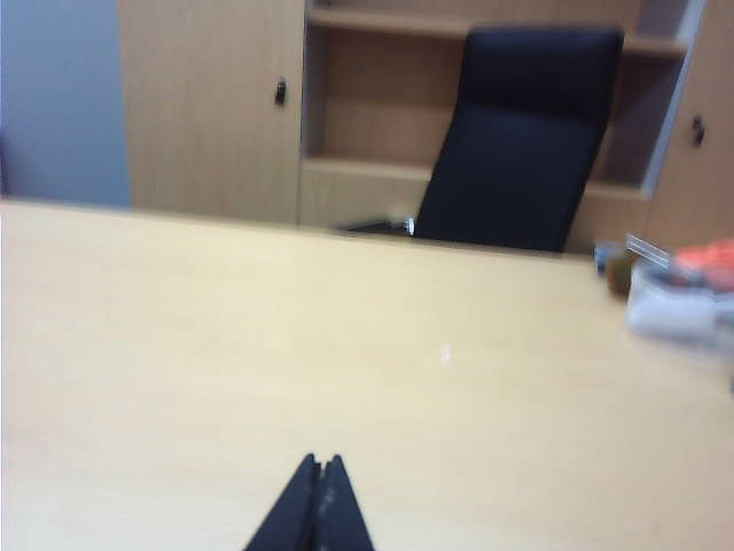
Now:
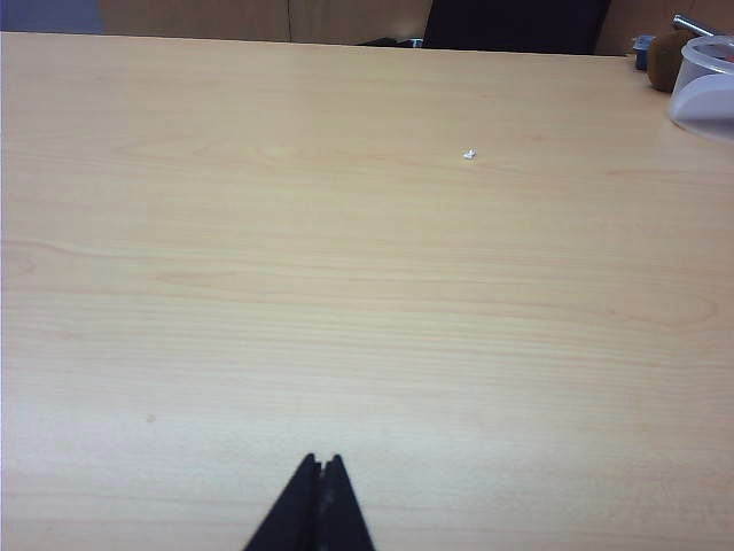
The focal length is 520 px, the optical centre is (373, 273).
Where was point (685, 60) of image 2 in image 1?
[634, 285]
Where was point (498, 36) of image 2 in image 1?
[480, 226]
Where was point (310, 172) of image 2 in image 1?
[304, 371]
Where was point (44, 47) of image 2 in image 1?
[78, 226]
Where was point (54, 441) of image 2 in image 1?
out of view
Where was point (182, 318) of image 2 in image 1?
[176, 528]
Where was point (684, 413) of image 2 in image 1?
out of view
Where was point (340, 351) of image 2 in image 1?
out of view
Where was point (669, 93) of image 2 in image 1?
[624, 304]
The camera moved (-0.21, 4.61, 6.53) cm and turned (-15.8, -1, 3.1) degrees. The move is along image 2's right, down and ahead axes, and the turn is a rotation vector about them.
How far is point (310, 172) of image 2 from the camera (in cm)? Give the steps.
Match in image 1: (304, 371)
Lens distortion: small
Without the rotation = (304, 371) rotated by (15.8, 1, -3.1) degrees = (316, 230)
Shift in y = 230 - 172 = 58 px
Pixels from centre = 230 - 273 = -43 px
Depth = (focal length × move down - pixels from centre × move ahead) / shift = (520 × 4.61 - (-43) × 6.53) / 58 = (2397.2 - (-280.79)) / 58 = 2677.99 / 58 = 46.2 cm
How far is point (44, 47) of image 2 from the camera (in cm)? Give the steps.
Match in image 1: (78, 226)
Lens distortion: small
Without the rotation = (78, 226) rotated by (15.8, 1, -3.1) degrees = (66, 92)
Shift in y = 92 - 47 = 45 px
Pixels from centre = 92 - 273 = -181 px
Depth = (focal length × move down - pixels from centre × move ahead) / shift = (520 × 4.61 - (-181) × 6.53) / 45 = (2397.2 - (-1181.93)) / 45 = 3579.13 / 45 = 79.5 cm
